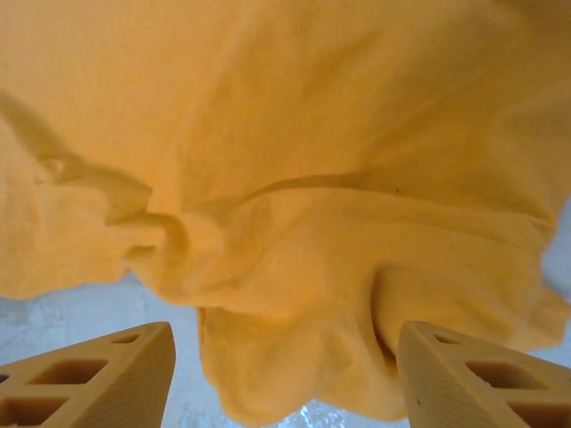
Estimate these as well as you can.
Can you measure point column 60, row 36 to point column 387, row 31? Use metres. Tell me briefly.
A string stretched from point column 60, row 36 to point column 387, row 31 would measure 0.259 metres.
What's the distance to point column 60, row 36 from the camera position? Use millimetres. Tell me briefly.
The range from the camera to point column 60, row 36 is 279 millimetres.
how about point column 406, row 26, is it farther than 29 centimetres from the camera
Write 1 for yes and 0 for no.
0
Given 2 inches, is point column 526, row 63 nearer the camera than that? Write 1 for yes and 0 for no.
0
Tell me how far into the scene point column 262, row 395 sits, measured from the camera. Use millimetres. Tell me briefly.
Point column 262, row 395 sits 167 millimetres from the camera.
